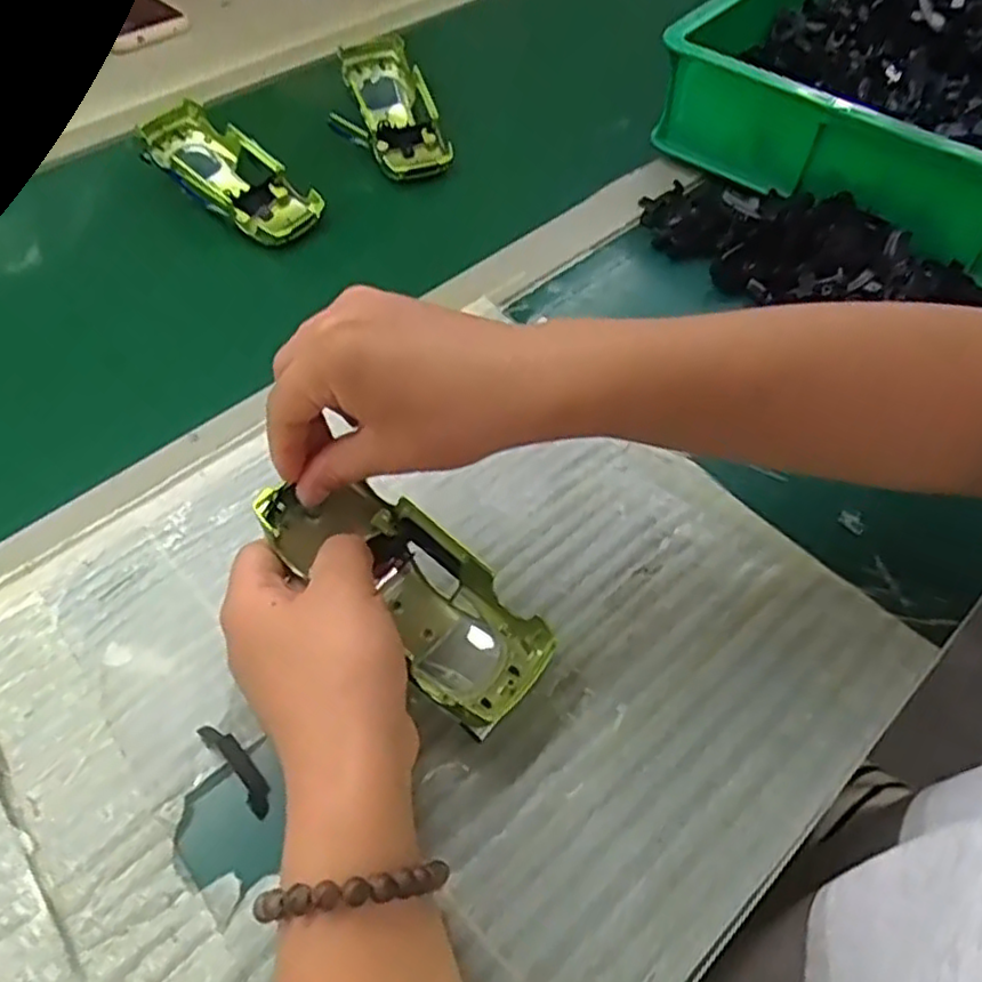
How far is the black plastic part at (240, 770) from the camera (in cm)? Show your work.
Opposite edges: (205, 725), (268, 814)
Physical size: about 4.2 cm
Size in pixels = sqrt((268 - 205)^2 + (814 - 725)^2) = 109 px
Focal length: about 770 px
Depth = focal length * physical size / size in pixels = 770 * 4.2 / 109 = 29.7 cm
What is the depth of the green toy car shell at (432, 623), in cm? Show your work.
Opposite edges: (264, 488), (510, 711)
Physical size: about 14.1 cm
Size in pixels = sqrt((510 - 264)^2 + (711 - 488)^2) = 332 px
Depth = focal length * physical size / size in pixels = 770 * 14.1 / 332 = 32.7 cm
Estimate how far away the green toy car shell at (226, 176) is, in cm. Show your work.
Opposite edges: (155, 117), (305, 233)
Physical size: about 13.2 cm
Size in pixels = sqrt((305 - 155)^2 + (233 - 117)^2) = 190 px
Depth = focal length * physical size / size in pixels = 770 * 13.2 / 190 = 53.5 cm
